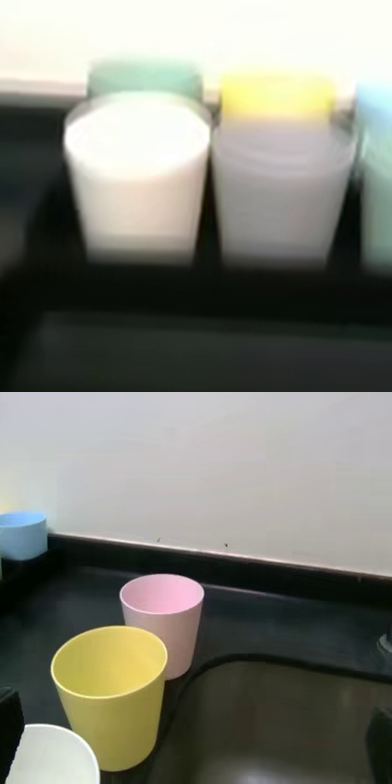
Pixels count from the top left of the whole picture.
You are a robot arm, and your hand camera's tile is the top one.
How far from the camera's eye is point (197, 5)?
47.3 cm

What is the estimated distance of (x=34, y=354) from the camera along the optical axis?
346 mm

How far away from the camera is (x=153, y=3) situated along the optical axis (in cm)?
47.5

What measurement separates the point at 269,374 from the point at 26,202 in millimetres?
222

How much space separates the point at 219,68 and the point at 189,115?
12.5cm

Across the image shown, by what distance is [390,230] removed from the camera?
339 millimetres

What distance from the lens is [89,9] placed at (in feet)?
1.583

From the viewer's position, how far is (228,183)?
1.114 ft

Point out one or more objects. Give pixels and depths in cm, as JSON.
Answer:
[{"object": "black tray", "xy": [269, 365], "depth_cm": 33.5}]

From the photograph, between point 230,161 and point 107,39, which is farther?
point 107,39

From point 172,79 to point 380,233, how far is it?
177mm

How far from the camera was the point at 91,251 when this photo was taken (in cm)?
34.4

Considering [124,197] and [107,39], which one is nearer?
[124,197]

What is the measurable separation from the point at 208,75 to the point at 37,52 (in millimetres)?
123

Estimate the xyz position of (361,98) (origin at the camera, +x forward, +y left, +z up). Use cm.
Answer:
(41.8, -10.3, 6.1)

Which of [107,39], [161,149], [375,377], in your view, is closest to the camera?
[375,377]

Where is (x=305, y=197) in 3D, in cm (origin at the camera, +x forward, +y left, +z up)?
(33.2, -5.4, -0.1)

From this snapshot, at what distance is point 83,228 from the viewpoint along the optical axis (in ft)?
1.225
